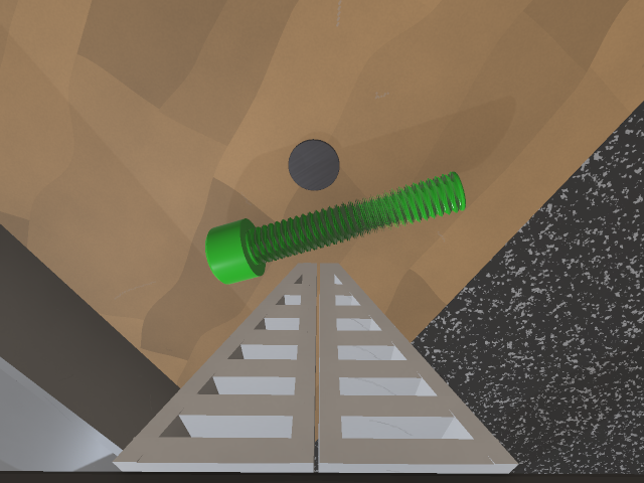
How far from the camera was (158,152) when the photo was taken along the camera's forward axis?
15.0 cm

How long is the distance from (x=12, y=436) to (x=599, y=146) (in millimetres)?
350

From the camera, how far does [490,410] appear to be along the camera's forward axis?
0.211 meters

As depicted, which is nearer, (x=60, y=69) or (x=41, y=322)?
(x=60, y=69)

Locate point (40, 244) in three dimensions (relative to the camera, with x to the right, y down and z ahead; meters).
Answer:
(-0.130, 0.001, 0.172)

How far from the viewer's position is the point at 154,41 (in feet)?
0.435

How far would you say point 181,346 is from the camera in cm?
19.7

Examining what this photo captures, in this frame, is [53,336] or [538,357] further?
[538,357]

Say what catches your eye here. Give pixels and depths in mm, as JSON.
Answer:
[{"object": "bolt", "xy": [257, 247], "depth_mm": 147}, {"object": "coin", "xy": [314, 164], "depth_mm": 148}]

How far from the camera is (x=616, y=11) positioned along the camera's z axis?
0.124 meters

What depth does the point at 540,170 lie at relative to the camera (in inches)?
5.83

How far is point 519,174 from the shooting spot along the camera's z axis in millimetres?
149

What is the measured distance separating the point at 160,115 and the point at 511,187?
143mm

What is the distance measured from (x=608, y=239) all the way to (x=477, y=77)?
94 mm

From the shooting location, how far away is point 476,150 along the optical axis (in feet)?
0.478

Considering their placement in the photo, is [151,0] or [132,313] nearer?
[151,0]

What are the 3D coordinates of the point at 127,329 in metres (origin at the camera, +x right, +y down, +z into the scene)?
(-0.101, 0.046, 0.193)

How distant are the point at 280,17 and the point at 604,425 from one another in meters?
0.268
